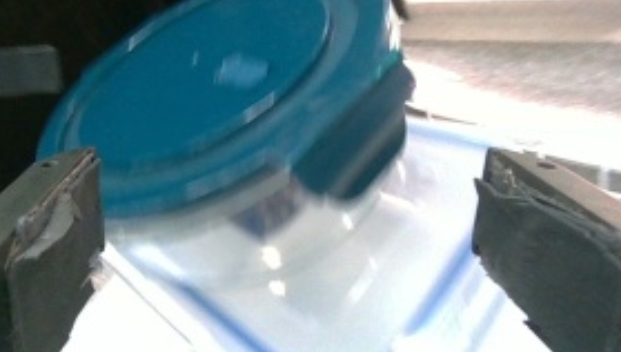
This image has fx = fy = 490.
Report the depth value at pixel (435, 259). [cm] 46.5
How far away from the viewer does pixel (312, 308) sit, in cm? 47.5
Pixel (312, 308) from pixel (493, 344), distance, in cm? 15.6
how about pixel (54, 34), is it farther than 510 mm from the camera yes
